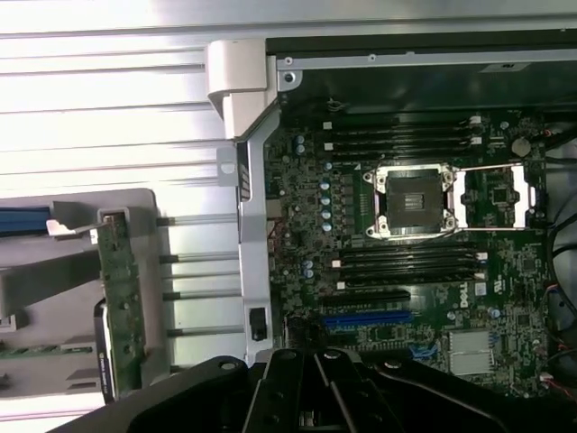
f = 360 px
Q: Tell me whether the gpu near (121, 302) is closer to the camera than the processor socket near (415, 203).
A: yes
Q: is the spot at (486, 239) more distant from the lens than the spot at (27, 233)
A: yes
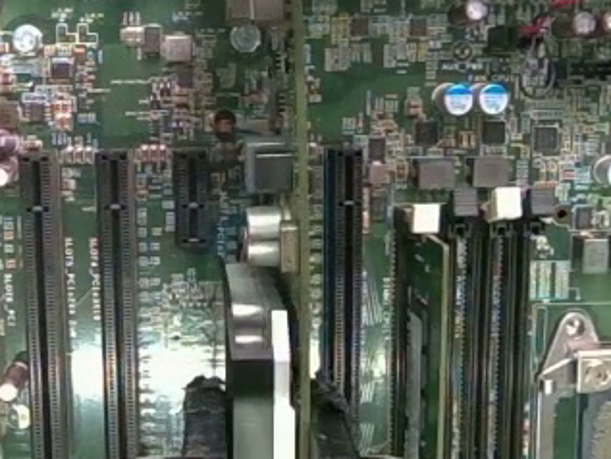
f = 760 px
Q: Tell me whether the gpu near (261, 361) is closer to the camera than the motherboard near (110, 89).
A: yes
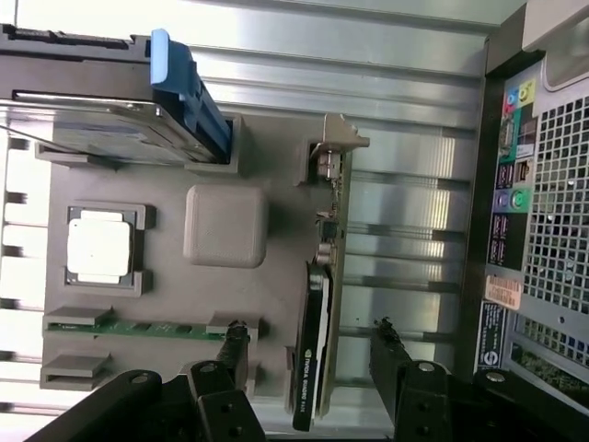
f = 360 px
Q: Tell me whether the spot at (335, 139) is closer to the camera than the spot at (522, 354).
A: yes
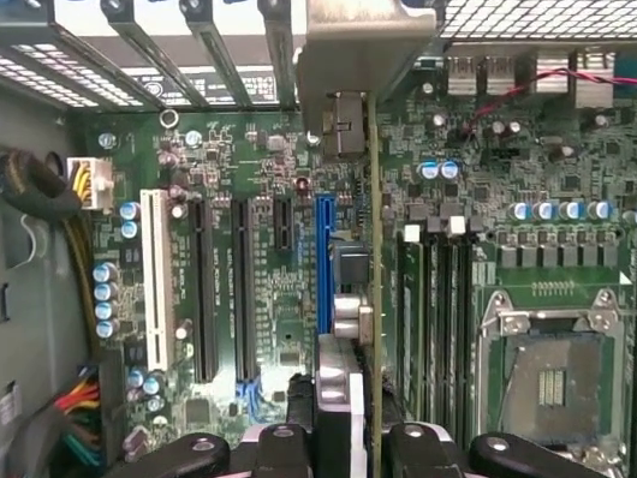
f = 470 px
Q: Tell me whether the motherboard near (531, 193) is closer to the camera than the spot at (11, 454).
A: no
